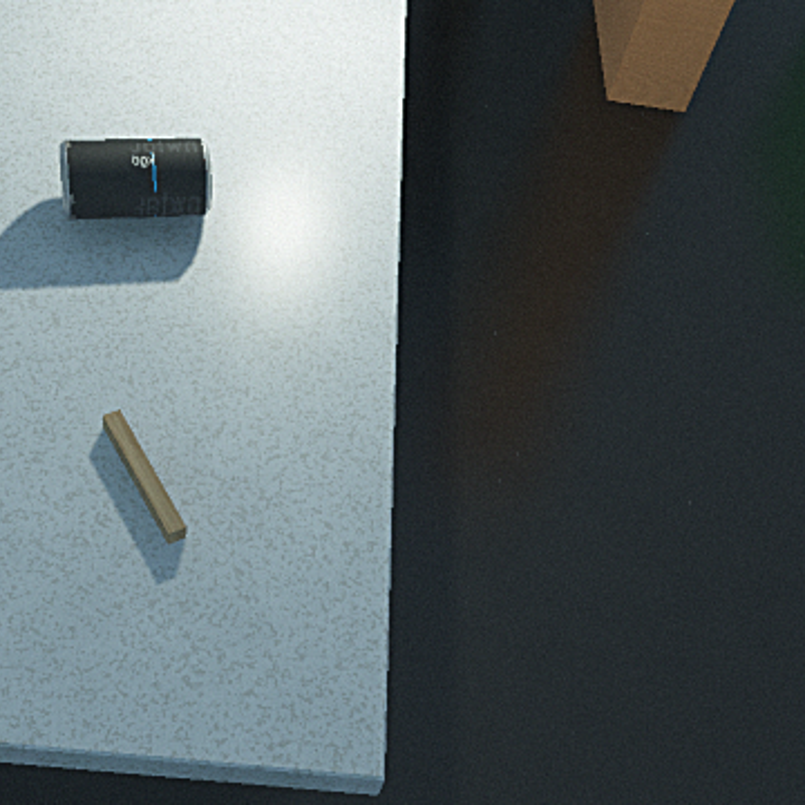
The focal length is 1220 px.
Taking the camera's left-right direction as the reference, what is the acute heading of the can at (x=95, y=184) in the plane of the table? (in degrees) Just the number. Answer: 13
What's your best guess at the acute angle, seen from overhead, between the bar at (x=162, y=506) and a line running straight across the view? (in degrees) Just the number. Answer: 58
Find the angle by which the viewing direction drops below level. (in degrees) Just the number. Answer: 51
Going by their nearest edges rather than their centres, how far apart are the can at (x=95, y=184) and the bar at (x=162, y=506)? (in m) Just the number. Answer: 0.198
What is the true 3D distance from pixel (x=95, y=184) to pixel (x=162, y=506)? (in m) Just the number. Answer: 0.296
